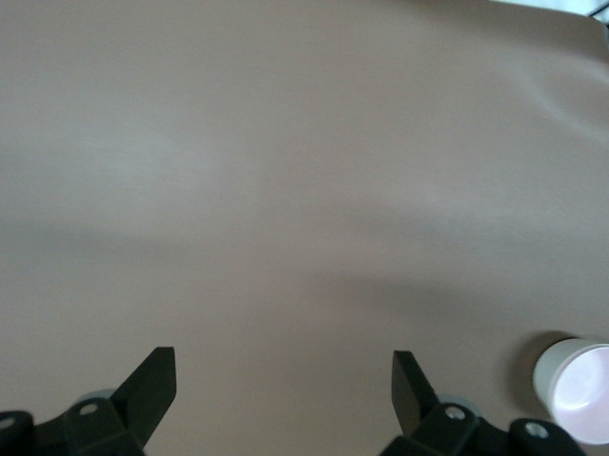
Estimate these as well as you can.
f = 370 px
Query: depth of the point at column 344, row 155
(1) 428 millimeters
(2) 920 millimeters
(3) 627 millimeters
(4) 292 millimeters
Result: (1) 428 millimeters
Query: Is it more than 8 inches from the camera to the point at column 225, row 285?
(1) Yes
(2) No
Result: (1) Yes
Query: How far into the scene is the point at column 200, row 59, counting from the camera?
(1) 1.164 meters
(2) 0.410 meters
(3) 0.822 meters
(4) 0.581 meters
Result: (2) 0.410 meters
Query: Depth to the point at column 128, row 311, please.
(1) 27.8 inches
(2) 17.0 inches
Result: (2) 17.0 inches
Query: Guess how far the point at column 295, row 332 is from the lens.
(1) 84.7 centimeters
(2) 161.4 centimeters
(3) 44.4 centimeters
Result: (3) 44.4 centimeters
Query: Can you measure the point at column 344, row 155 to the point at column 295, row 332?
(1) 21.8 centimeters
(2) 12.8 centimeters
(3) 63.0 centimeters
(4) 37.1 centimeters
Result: (1) 21.8 centimeters
